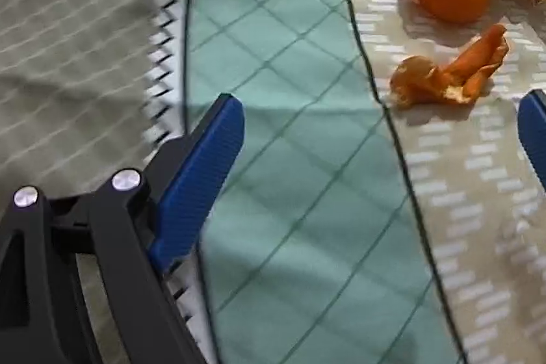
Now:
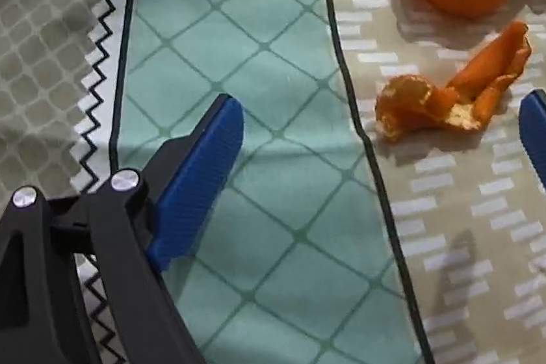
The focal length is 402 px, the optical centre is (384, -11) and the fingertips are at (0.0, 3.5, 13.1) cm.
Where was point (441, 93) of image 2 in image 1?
[441, 73]
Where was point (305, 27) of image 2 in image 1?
[332, 23]
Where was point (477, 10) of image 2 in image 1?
[465, 17]
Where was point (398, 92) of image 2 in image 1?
[408, 70]
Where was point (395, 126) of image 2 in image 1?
[407, 95]
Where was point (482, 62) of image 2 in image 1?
[470, 55]
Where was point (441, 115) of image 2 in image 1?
[440, 89]
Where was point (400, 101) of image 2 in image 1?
[410, 78]
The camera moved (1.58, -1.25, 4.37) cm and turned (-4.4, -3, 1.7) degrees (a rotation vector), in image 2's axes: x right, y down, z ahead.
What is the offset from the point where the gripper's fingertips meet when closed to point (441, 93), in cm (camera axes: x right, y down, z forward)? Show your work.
Match in image 1: (441, 73)
Lens distortion: small
Corrected for the turn = (441, 73) rotated by (4.4, 3, -1.7) degrees = (464, 40)
Disparity in y = 40 - 93 = -53 px
Pixels from centre = 40 - (-11) = 51 px
Depth = (focal length × move down - pixels from centre × move ahead) / disparity = (402 × (-1.25) - 51 × 4.37) / (-53) = (-502.5 - 222.87) / (-53) = -725.37 / (-53) = 13.7 cm
Right of the camera ≈ 2.0 cm
Down from the camera ≈ 3.7 cm
Offset = (right, down, depth) - fingertips = (2.0, 3.7, 13.7) - (0.0, 3.5, 13.1) = (2.0, 0.2, 0.6) cm
Would closing now pinch that exact spot? maybe
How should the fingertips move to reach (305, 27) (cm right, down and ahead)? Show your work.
Match in image 1: (332, 23)
Lens distortion: small
Corrected for the turn = (332, 23) rotated by (4.4, 3, -1.7) degrees = (354, -7)
Disparity in x = 354 - 305 = 49 px
Pixels from centre = 354 - 384 = -30 px
Depth = (focal length × move right - pixels from centre × move ahead) / disparity = (402 × 1.58 - (-30) × 4.37) / 49 = (635.16 - (-131.1)) / 49 = 766.26 / 49 = 15.6 cm
Right of the camera = (x - centre x) × depth / focal length = (305 - 384) × 15.6 / 402 = -3.1 cm
Down from the camera = (y - centre y) × depth / focal length = (27 - (-11)) × 15.6 / 402 = 1.5 cm
Offset = (right, down, depth) - fingertips = (-3.1, 1.5, 15.6) - (0.0, 3.5, 13.1) = (-3.1, -2.0, 2.5) cm
Would closing now pinch that exact spot? no
